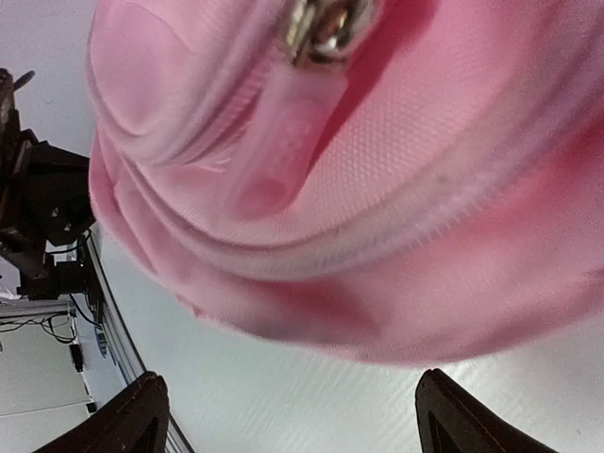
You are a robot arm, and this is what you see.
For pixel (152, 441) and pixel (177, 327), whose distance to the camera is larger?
Pixel (177, 327)
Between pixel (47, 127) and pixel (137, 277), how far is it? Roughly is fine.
40 cm
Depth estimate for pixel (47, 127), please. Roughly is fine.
49 cm
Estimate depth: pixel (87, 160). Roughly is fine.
19 cm
